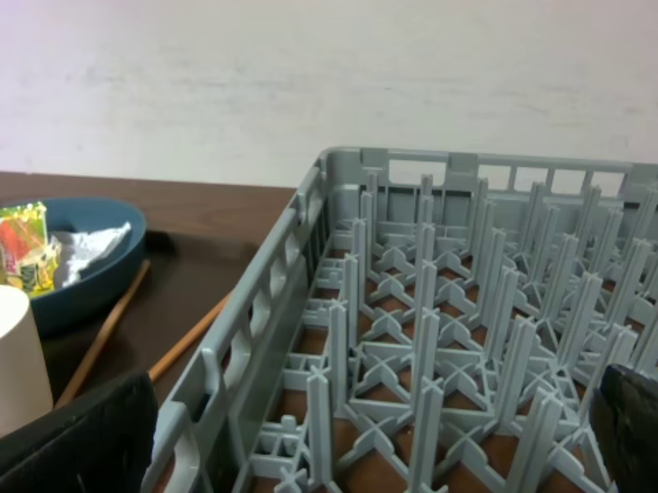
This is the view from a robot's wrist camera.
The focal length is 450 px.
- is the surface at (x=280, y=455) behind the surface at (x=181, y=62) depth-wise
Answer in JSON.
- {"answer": false}
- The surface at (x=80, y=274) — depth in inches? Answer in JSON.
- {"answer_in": 17.0}
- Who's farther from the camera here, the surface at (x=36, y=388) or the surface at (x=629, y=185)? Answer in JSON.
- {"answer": "surface at (x=629, y=185)"}
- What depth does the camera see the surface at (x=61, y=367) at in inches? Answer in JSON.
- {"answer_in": 13.7}
